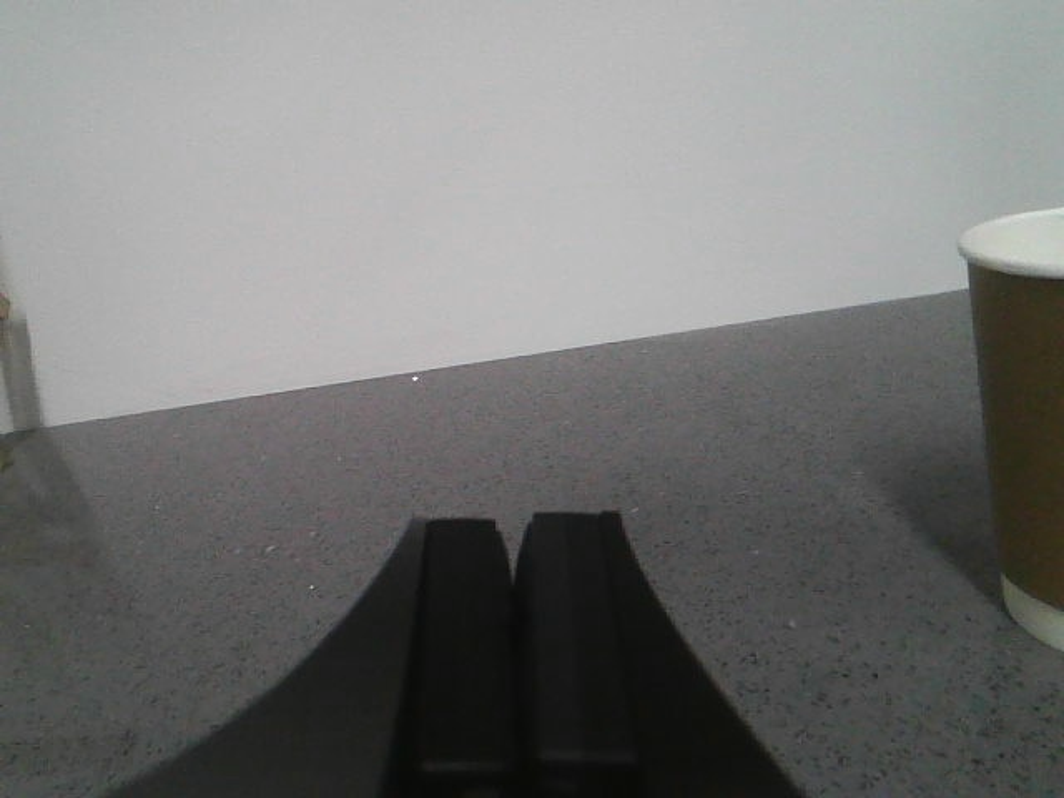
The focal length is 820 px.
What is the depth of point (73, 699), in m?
0.330
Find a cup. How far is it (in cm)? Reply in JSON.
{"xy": [1021, 361], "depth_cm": 25.3}
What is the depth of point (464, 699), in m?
0.080
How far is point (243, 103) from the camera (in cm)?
61.5
